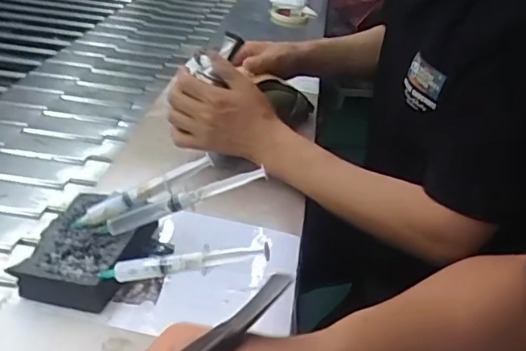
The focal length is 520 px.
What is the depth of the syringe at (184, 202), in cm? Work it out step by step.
Edges: (106, 230), (263, 167)
Physical span ≈ 16.3 cm
Span in pixels = √((263 − 106)² + (230 − 167)²) = 169 px
Distance = focal length × physical span / span in pixels = 520 × 16.3 / 169 = 50.2 cm
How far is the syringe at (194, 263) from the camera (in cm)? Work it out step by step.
Edges: (98, 275), (270, 252)
Physical span ≈ 14.5 cm
Span in pixels = √((270 − 98)² + (275 − 252)²) = 174 px
Distance = focal length × physical span / span in pixels = 520 × 14.5 / 174 = 43.3 cm
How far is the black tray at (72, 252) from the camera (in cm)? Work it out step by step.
Edges: (106, 195), (18, 288)
Physical span ≈ 12.2 cm
Span in pixels = √((106 − 18)² + (288 − 195)²) = 128 px
Distance = focal length × physical span / span in pixels = 520 × 12.2 / 128 = 49.6 cm
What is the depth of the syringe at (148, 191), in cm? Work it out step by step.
Edges: (73, 225), (211, 159)
Physical span ≈ 14.8 cm
Span in pixels = √((211 − 73)² + (225 − 159)²) = 153 px
Distance = focal length × physical span / span in pixels = 520 × 14.8 / 153 = 50.3 cm
